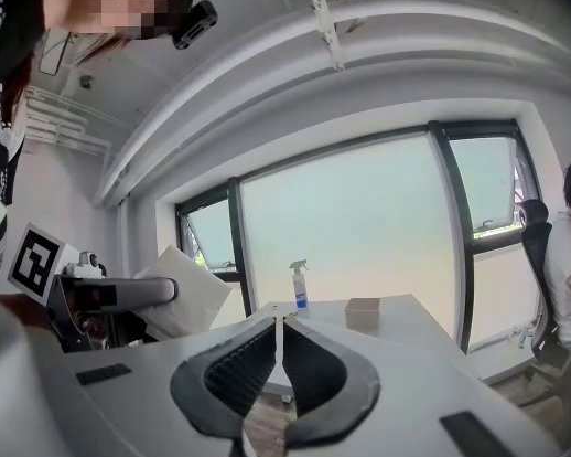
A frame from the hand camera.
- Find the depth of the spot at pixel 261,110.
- 1.03 m
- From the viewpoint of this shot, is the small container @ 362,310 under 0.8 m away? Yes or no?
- yes
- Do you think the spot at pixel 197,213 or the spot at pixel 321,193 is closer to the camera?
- the spot at pixel 321,193
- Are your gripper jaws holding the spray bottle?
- No, it's standing on the table.
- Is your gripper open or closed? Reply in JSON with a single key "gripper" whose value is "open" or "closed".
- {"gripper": "closed"}
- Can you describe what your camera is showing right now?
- A wide-angle view past black gripper jaws shows a white table with a spray bottle and a small brown box on it, in front of large windows, with an office chair at the right and another gripper-like device with a black-and-white marker at the left.
